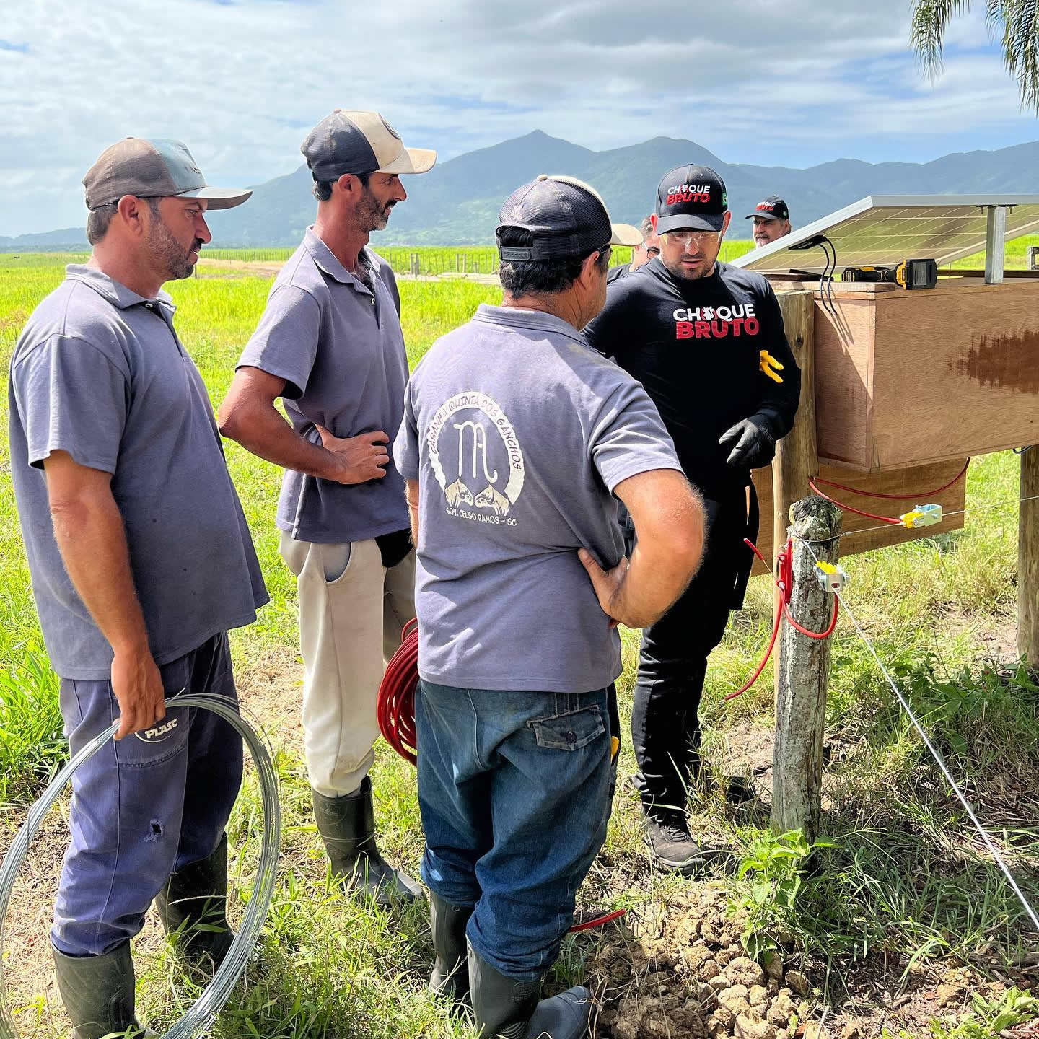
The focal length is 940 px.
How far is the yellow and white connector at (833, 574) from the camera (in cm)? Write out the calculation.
Opposite edges: (816, 576), (848, 576)
True span: about 9.2 cm
Span in the image = 848 - 816 = 32 px
Distance from the camera = focal length * true span / span in the image = 940 * 9.2 / 32 = 270.2 cm
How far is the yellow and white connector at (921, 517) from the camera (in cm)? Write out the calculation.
Opposite edges: (900, 519), (942, 512)
True span: about 13.4 cm
Span in the image = sqrt((942 - 900)^2 + (519 - 512)^2) = 43 px
Distance from the camera = focal length * true span / span in the image = 940 * 13.4 / 43 = 292.9 cm
